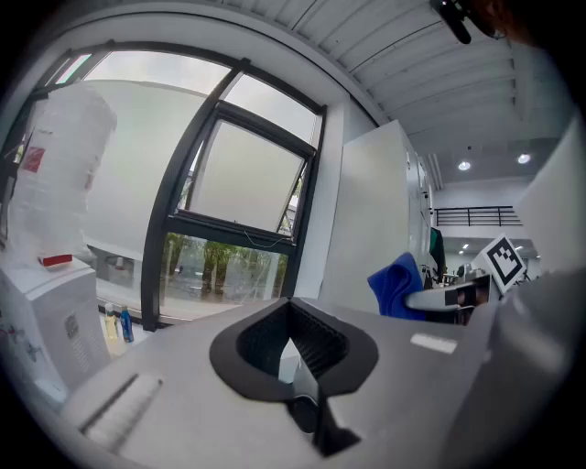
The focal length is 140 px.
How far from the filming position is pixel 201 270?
0.840 metres

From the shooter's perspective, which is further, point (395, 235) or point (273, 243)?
point (273, 243)

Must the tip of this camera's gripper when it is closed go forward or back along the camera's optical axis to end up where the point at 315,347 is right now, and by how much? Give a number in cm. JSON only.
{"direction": "back", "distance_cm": 3.7}

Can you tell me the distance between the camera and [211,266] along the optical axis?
0.870 meters

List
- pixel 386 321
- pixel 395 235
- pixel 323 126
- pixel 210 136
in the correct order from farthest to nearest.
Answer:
pixel 323 126
pixel 210 136
pixel 395 235
pixel 386 321

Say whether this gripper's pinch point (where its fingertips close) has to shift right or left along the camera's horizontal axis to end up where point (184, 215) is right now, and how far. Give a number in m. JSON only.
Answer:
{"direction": "left", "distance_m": 0.606}

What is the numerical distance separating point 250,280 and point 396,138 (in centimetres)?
131.7

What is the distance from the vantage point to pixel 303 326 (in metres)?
0.085

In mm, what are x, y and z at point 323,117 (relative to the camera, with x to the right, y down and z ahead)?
(314, -1115, 1092)

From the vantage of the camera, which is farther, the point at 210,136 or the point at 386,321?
the point at 210,136

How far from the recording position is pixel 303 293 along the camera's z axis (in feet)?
2.989

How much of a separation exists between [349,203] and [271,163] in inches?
25.42

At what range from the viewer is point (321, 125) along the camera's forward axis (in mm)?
1081

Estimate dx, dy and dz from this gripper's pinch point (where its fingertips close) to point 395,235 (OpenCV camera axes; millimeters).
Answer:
(431, -41, 395)

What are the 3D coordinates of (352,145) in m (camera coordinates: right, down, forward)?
(0.419, -0.597, 0.803)

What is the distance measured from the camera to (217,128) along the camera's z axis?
0.758 meters

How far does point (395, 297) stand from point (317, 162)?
1.169m

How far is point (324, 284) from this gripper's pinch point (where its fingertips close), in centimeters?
73.8

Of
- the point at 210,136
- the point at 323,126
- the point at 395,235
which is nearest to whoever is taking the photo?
the point at 395,235

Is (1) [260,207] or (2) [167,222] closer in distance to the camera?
(2) [167,222]

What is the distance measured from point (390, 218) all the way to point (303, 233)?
2.038 ft

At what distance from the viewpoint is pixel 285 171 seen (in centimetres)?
104.4

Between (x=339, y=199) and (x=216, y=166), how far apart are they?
2.709ft

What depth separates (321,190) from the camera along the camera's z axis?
0.995 metres

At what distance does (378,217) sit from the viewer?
0.586 m

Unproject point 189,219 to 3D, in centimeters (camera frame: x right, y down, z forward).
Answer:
(-57.0, -7.6, 67.0)

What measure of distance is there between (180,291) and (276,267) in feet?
2.457
